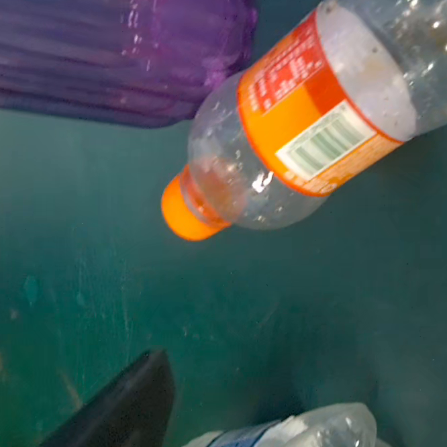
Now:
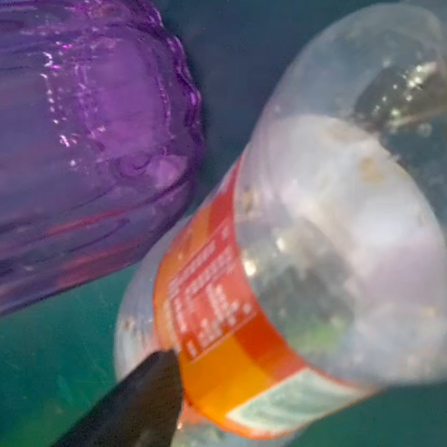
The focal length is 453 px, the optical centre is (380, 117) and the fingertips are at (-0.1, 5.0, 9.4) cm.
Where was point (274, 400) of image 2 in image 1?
[314, 134]
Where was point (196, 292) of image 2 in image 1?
[280, 68]
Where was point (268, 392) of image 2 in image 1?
[313, 125]
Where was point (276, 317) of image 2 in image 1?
[335, 68]
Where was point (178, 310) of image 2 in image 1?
[261, 84]
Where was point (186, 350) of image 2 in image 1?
[261, 106]
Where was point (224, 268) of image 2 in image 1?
[305, 47]
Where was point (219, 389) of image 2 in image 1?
[278, 130]
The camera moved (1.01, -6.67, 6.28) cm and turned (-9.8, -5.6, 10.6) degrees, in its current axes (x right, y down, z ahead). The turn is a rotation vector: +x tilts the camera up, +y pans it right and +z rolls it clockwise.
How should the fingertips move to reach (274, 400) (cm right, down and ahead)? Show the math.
Match in image 1: (314, 134)
Lens distortion: small
Corrected for the turn = (314, 134) rotated by (9.8, 5.6, -10.6) degrees = (355, 65)
Parallax in y = 65 - 400 = -335 px
Pixels from centre = 65 - 117 = -52 px
Depth = (focal length · move down - pixels from centre · move ahead) / parallax = (453 · (-6.67) - (-52) · 6.28) / (-335) = (-3021.51 - (-326.56)) / (-335) = -2694.95 / (-335) = 8.0 cm
Right of the camera ≈ -1.9 cm
Down from the camera ≈ 4.7 cm
From the fingertips = (right, down, depth) - fingertips = (-1.9, 4.7, 8.0) - (-0.1, 5.0, 9.4) = (-1.8, -0.3, -1.4) cm
Would the fingertips close on that exact spot? yes
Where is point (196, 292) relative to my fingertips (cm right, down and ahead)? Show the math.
Match in image 1: (280, 68)
Lens distortion: small
Corrected for the turn = (280, 68) rotated by (9.8, 5.6, -10.6) degrees = (309, 5)
Parallax in y = 5 - 292 = -287 px
Pixels from centre = 5 - 117 = -112 px
Depth = (focal length · move down - pixels from centre · move ahead) / parallax = (453 · (-6.67) - (-112) · 6.28) / (-287) = (-3021.51 - (-703.36)) / (-287) = -2318.15 / (-287) = 8.1 cm
Right of the camera ≈ -3.3 cm
Down from the camera ≈ 2.9 cm
From the fingertips = (right, down, depth) - fingertips = (-3.3, 2.9, 8.1) - (-0.1, 5.0, 9.4) = (-3.2, -2.1, -1.3) cm
Would the fingertips close on that exact spot? no
